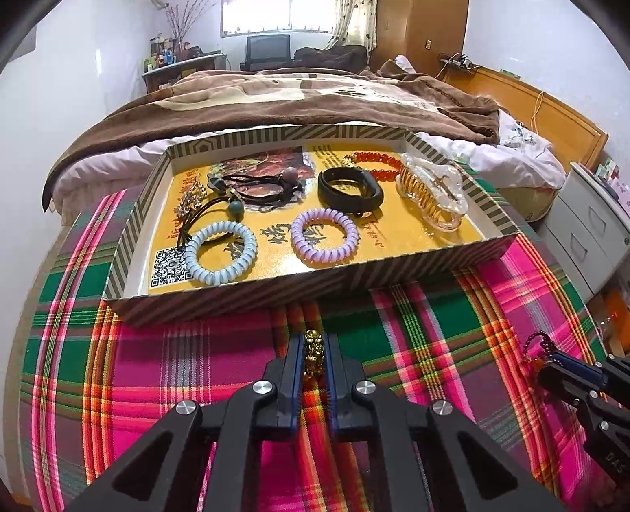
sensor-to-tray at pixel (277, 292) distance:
13.7 cm
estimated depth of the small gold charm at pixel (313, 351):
12.2 cm
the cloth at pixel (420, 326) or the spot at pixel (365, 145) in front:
the cloth at pixel (420, 326)
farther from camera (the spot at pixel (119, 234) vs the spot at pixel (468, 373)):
the spot at pixel (119, 234)
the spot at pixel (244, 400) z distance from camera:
6.8 cm
